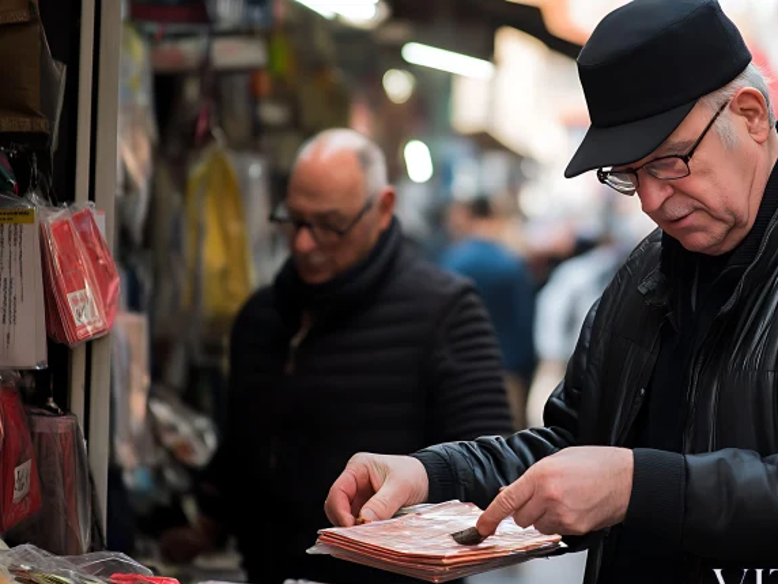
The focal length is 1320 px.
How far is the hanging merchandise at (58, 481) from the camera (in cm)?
277.1
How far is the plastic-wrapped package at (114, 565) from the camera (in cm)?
269.3
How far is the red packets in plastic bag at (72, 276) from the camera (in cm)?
271.3
